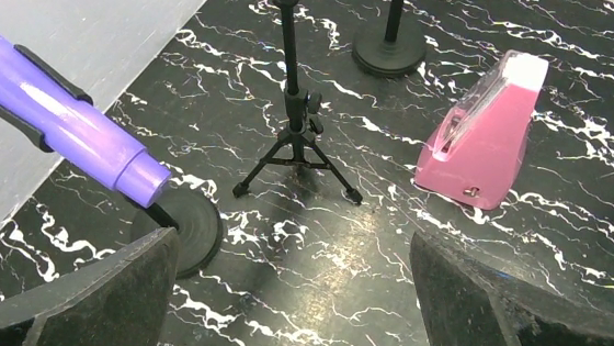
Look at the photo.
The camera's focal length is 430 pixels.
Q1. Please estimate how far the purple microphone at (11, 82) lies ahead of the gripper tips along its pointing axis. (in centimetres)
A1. The purple microphone at (11, 82): 10.4 centimetres.

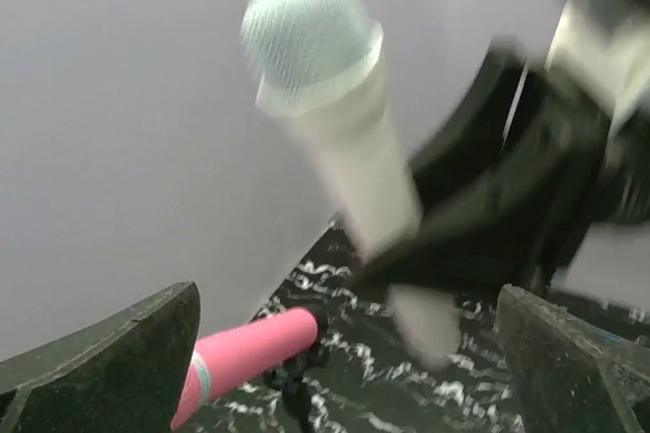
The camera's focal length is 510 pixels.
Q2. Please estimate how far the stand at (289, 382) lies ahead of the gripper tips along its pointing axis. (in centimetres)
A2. The stand at (289, 382): 8.8 centimetres.

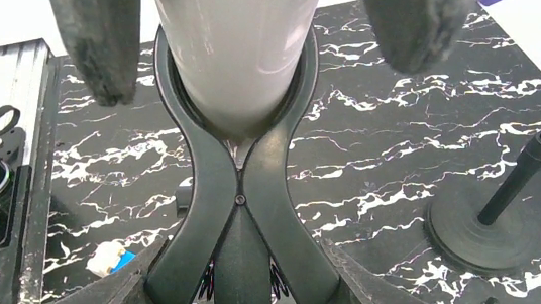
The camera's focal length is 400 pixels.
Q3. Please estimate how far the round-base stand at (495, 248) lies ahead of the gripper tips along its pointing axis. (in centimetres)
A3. The round-base stand at (495, 248): 14.0 centimetres.

